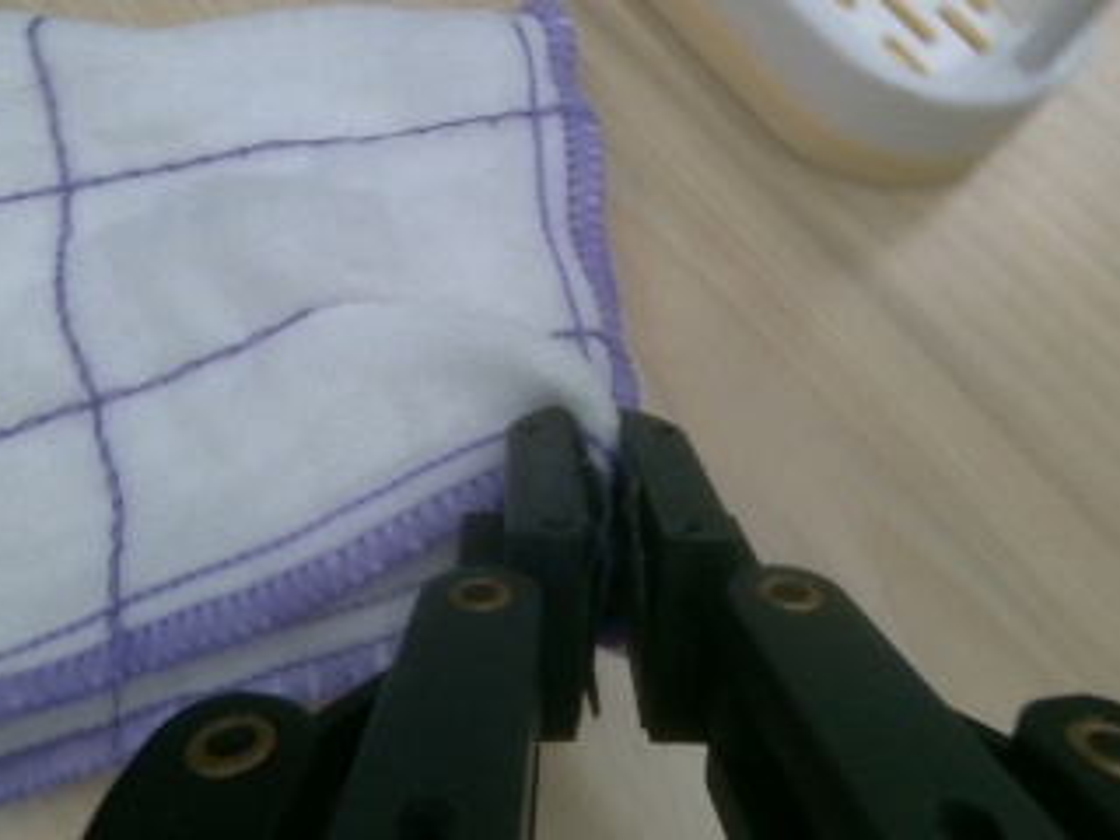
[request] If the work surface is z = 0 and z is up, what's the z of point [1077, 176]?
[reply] 0 mm.
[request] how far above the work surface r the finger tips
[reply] 19 mm.
